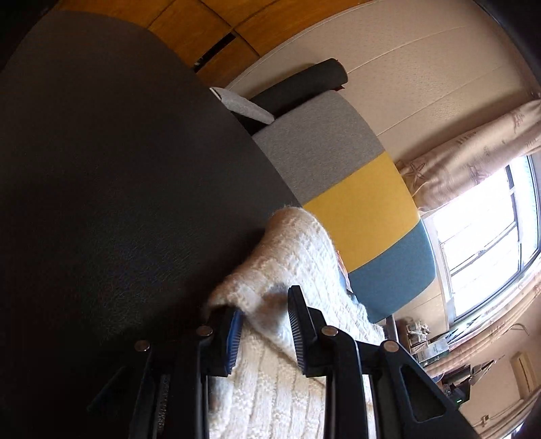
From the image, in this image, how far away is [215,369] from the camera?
65 mm

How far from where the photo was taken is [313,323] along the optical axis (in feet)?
0.292

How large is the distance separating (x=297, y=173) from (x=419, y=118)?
831 millimetres

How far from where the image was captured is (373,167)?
0.778 metres

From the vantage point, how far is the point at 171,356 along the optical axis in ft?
0.211

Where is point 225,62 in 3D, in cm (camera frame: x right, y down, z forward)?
(-21.6, -92.5, 82.8)

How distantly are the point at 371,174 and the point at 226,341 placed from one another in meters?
0.899

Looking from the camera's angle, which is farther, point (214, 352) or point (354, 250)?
point (354, 250)

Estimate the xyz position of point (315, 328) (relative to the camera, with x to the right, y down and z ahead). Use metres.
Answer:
(0.023, 0.043, 0.085)

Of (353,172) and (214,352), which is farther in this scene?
(353,172)

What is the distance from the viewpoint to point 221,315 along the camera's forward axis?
93mm

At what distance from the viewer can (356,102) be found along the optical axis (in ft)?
2.908

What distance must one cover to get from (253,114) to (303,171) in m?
0.310

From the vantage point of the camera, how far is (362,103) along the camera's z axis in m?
0.880

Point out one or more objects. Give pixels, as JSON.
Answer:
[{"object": "dark table", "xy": [101, 169]}, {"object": "cream knitted sweater", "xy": [297, 256]}]

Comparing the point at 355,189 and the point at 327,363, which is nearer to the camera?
the point at 327,363

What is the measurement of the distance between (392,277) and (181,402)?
1.039m

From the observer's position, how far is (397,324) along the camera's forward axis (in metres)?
1.225
